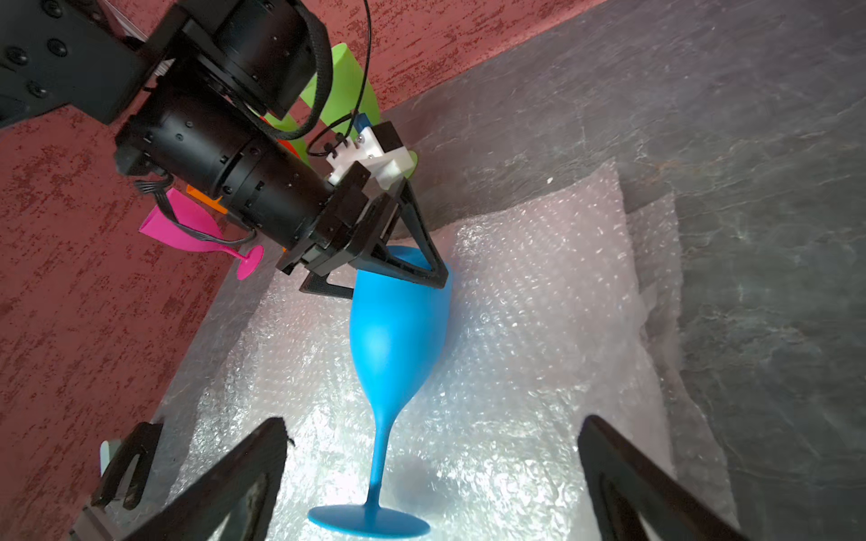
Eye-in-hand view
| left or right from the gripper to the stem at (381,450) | left |
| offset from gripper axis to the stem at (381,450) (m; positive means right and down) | -0.031, 0.103 |
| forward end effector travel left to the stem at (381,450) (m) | 0.065 |
